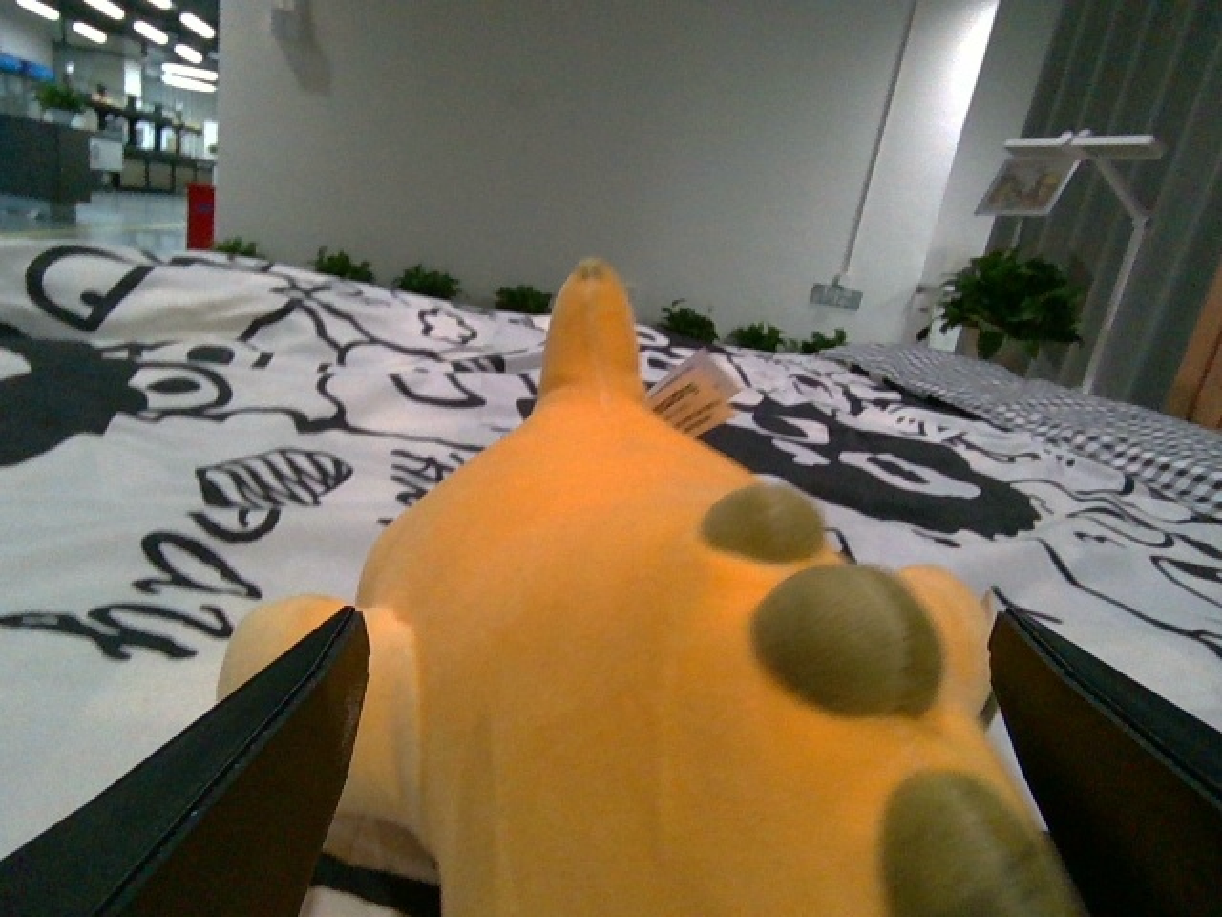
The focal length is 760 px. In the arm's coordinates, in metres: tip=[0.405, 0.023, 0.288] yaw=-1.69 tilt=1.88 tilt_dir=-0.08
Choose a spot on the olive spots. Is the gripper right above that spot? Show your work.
Olive spots: pixel (850, 640)
Going straight down, the gripper lands at: (671, 636)
Gap right in the image ≈ 0.017 m
Gap up in the image ≈ -0.016 m
Image right, in the arm's axes = (cos(yaw), sin(yaw)) = (cos(-1.69), sin(-1.69)) = (-0.119, -0.993)
Image up, in the arm's axes = (-sin(yaw), cos(yaw)) = (0.993, -0.119)
Move = gap right · image right + gap up · image up = 0.017 · (-0.119, -0.993) + (-0.016) · (0.993, -0.119) = (-0.018, -0.015) m
Target = tip + move = (0.405, 0.023) + (-0.018, -0.015) = (0.387, 0.008) m
Distance to move = √((-0.018)² + (-0.015)²) = 0.023 m
Lined up (within 0.02 m)? 0.023 ≥ 0.02, so no
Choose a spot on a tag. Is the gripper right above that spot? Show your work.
Tag: pixel (692, 390)
Going straight down, the gripper lands at: (671, 636)
Gap right in the image ≈ 0.018 m
Gap up in the image ≈ 0.164 m
Image right, in the arm's axes = (cos(yaw), sin(yaw)) = (cos(-1.69), sin(-1.69)) = (-0.119, -0.993)
Image up, in the arm's axes = (-sin(yaw), cos(yaw)) = (0.993, -0.119)
Move = gap right · image right + gap up · image up = 0.018 · (-0.119, -0.993) + 0.164 · (0.993, -0.119) = (0.161, -0.037) m
Target = tip + move = (0.405, 0.023) + (0.161, -0.037) = (0.566, -0.014) m
Distance to move = √(0.161² + (-0.037)²) = 0.165 m
Lined up (within 0.02 m)? 0.165 ≥ 0.02, so no
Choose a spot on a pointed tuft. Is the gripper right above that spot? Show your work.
Pointed tuft: pixel (592, 327)
Going straight down, the gripper lands at: (671, 636)
Gap right in the image ≈ -0.018 m
Gap up in the image ≈ 0.149 m
Image right, in the arm's axes = (cos(yaw), sin(yaw)) = (cos(-1.69), sin(-1.69)) = (-0.119, -0.993)
Image up, in the arm's axes = (-sin(yaw), cos(yaw)) = (0.993, -0.119)
Move = gap right · image right + gap up · image up = -0.018 · (-0.119, -0.993) + 0.149 · (0.993, -0.119) = (0.150, 0.000) m
Target = tip + move = (0.405, 0.023) + (0.150, 0.000) = (0.555, 0.023) m
Distance to move = √(0.150² + 0.000²) = 0.150 m
Lined up (within 0.02 m)? 0.150 ≥ 0.02, so no
